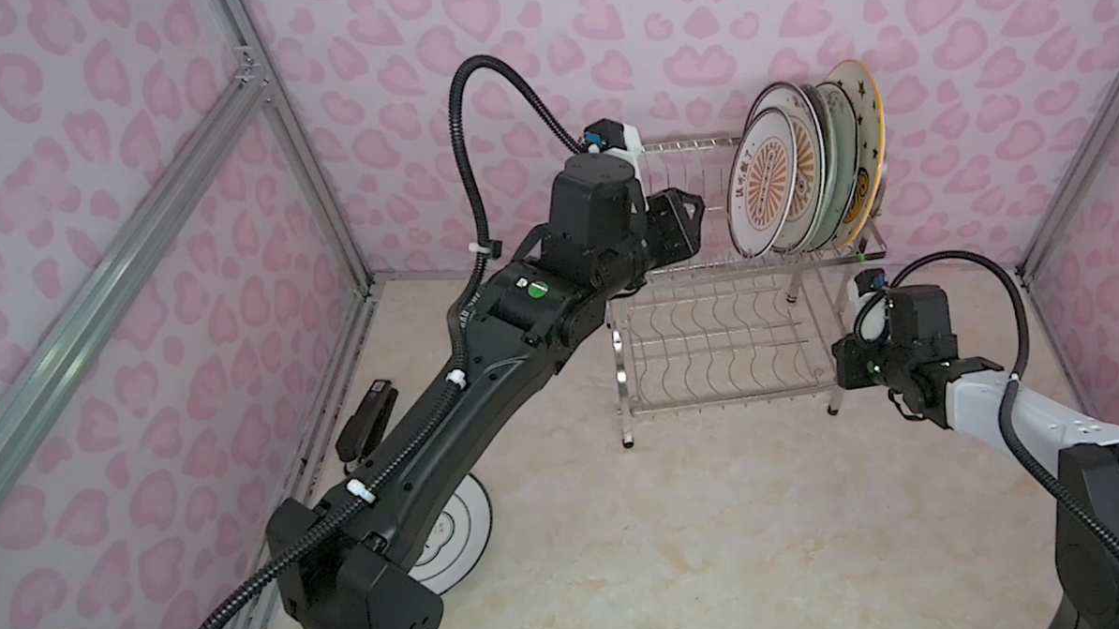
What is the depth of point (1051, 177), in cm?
112.8
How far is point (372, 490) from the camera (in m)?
0.46
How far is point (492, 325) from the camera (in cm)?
52.5
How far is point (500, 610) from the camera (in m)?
0.87
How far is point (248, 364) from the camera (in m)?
0.97
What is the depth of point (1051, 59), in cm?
96.7
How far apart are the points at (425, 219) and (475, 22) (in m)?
0.36
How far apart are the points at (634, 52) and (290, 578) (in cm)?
77.6
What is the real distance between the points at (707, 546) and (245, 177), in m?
0.80
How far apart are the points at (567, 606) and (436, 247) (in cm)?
66.4
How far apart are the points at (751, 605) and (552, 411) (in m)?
0.40
